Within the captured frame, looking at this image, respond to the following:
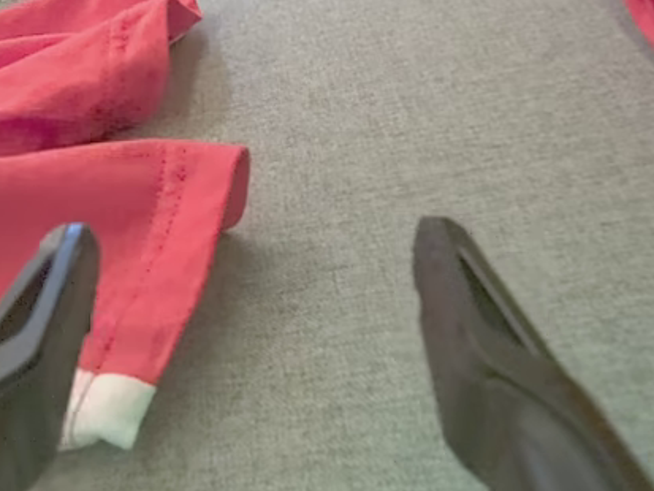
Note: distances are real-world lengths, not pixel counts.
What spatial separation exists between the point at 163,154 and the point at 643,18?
13.2cm

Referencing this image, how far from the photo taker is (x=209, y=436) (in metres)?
0.152

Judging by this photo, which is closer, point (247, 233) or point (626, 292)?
point (626, 292)

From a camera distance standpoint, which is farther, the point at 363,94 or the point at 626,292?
the point at 363,94

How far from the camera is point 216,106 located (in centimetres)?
23.1

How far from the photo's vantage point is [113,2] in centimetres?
27.0

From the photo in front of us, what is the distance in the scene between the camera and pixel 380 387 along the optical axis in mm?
154

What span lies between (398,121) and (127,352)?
0.099 m

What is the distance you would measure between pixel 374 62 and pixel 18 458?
0.180m

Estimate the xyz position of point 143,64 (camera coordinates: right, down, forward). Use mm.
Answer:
(-52, -52, 214)

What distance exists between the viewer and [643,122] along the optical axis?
19.4 centimetres

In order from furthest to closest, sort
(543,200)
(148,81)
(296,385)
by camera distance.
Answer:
1. (148,81)
2. (543,200)
3. (296,385)

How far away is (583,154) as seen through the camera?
0.620ft

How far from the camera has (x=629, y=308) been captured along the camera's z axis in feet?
0.519

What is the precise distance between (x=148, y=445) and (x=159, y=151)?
0.206ft

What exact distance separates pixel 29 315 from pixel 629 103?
16.1 cm

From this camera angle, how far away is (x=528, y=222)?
6.95 inches

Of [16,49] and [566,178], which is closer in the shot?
[566,178]

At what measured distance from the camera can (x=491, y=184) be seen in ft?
0.613

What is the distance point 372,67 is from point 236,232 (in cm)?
7.4

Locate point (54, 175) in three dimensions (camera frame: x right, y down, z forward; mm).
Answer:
(-59, -15, 165)

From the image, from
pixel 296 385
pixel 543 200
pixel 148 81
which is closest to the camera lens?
pixel 296 385

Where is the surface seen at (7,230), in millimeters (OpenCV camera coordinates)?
(-69, -3, 162)
